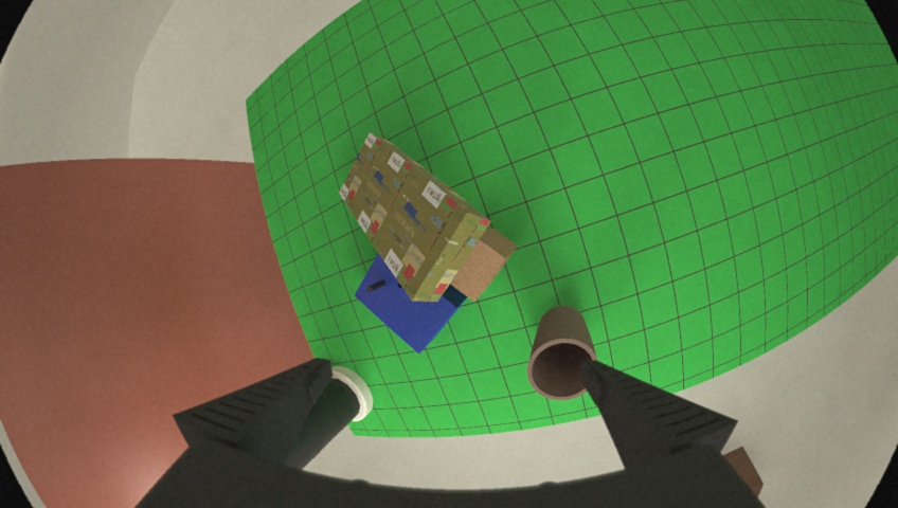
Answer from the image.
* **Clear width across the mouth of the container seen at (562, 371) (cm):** 5.0
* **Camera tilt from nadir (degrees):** 21
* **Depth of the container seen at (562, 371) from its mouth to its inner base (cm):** 8.4
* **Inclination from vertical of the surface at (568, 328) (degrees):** 2
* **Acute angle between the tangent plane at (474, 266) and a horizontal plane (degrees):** 0
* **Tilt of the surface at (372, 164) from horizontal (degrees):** 27
